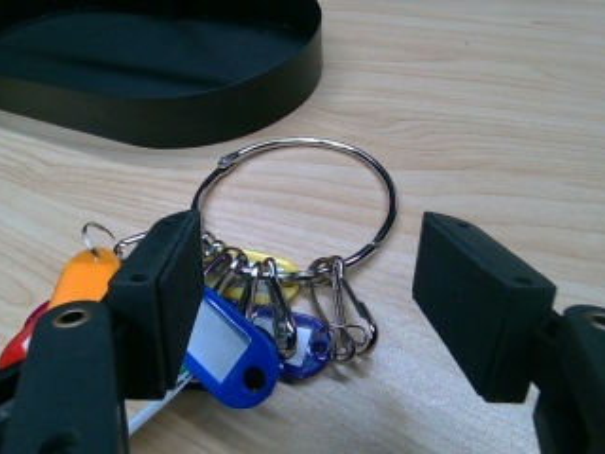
- Can you tell if the point at (549, 239) is closer to the camera than the tray wall at (161, 118)? Return a boolean.
- True
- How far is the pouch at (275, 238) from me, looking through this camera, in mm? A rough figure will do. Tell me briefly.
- I don't see the pouch anywhere in the frame.
